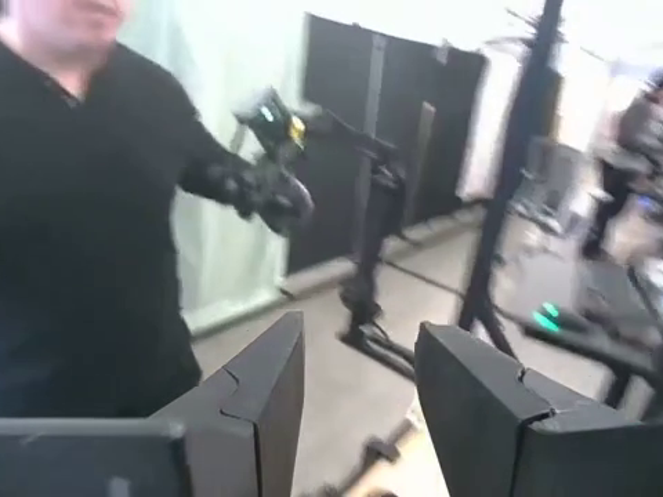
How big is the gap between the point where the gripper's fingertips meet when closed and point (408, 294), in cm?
326.3

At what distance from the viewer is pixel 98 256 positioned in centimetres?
58.9

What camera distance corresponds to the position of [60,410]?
625 millimetres

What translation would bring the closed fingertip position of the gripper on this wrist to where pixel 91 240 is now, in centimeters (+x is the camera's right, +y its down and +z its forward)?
(-32.0, -2.9, 46.4)

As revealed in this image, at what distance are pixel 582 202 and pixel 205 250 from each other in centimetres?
286.9

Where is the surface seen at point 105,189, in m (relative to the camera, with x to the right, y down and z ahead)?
(-0.293, -0.076, 0.572)

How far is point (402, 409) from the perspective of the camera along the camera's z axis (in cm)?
215.8

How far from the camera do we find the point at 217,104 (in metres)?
2.222

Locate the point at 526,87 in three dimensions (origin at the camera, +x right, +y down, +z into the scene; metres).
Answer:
(0.302, -0.249, 0.704)

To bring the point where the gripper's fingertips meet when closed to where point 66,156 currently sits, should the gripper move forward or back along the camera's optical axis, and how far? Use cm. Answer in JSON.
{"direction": "forward", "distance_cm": 42.3}

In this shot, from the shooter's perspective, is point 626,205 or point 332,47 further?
point 626,205

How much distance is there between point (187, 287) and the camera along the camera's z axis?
246.6 centimetres

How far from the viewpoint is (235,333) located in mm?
2568

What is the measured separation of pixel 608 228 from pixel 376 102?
1.990m

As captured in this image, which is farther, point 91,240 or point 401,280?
point 401,280

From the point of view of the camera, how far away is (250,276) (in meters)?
2.830

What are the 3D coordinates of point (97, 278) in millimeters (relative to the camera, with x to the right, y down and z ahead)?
(-318, 40, 598)

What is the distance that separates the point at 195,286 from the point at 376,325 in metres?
1.658

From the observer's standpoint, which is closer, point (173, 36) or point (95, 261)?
point (95, 261)

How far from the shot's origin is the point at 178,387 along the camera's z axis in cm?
77.0

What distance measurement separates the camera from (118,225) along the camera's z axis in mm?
598

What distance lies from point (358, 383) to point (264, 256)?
102.5 centimetres

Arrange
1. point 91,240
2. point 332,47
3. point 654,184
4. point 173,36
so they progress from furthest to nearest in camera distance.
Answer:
point 654,184, point 332,47, point 173,36, point 91,240

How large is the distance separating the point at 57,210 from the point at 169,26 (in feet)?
5.554

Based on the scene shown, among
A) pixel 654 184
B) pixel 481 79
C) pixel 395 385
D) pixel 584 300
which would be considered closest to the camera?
pixel 584 300

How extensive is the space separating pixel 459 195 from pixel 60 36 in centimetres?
478.9

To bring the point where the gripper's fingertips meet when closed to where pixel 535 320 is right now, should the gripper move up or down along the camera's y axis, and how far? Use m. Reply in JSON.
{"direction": "down", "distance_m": 0.165}
